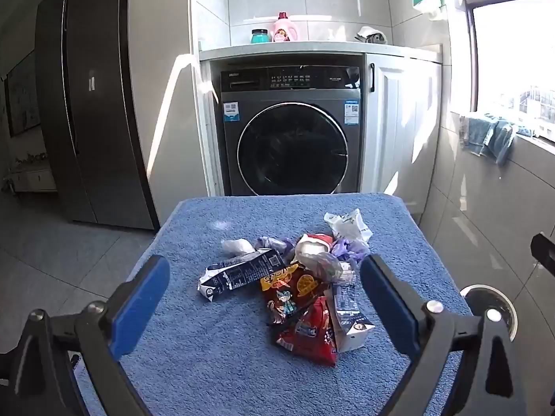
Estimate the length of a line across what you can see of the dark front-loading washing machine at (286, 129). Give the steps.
Actual size ~ 59.7 cm
Edges: (224, 132), (361, 127)
Size in the image = sqrt((361 - 224)**2 + (132 - 127)**2) = 137 px
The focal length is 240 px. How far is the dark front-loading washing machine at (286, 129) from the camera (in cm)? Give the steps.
Depth = focal length * actual size / size in the image = 240 * 59.7 / 137 = 104.6 cm
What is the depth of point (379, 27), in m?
1.251
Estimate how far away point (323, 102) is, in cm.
92.7
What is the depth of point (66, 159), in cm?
119.2
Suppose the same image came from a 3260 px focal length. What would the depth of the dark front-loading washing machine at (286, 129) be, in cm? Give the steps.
Depth = focal length * actual size / size in the image = 3260 * 59.7 / 137 = 1420.6 cm
